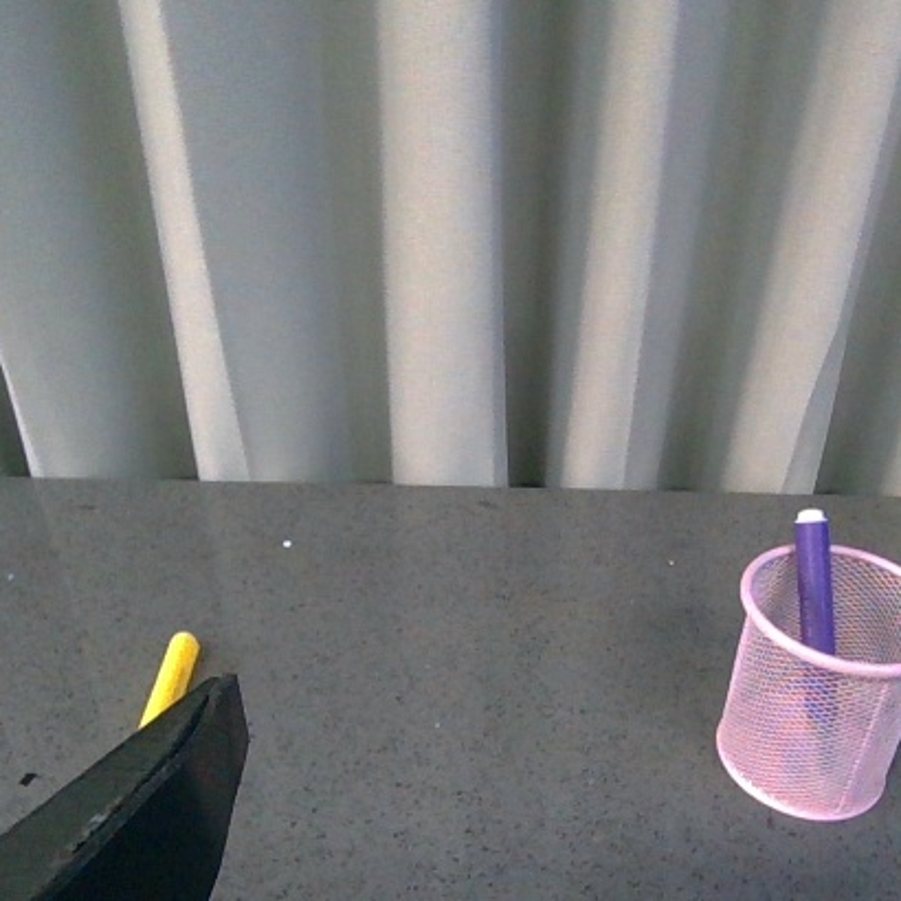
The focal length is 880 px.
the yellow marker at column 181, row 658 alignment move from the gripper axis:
left: 18.4 centimetres, then down: 22.4 centimetres
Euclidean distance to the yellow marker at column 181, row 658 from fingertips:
41.2 centimetres
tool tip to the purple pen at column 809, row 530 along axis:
26.9 centimetres
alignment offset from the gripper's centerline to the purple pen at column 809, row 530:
right: 12.9 centimetres, then down: 13.2 centimetres
